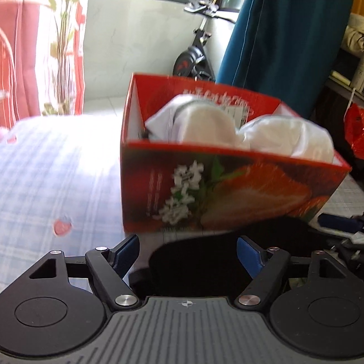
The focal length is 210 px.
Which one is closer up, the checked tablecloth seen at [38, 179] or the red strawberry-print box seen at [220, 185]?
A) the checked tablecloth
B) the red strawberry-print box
B
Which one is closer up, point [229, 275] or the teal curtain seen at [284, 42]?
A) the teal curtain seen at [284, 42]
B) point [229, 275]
B
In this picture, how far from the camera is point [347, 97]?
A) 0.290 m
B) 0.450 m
B
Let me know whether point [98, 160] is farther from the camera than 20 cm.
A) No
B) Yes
B
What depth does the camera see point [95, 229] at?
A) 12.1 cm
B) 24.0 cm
B
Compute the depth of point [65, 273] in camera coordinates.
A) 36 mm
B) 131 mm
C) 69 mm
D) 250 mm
C
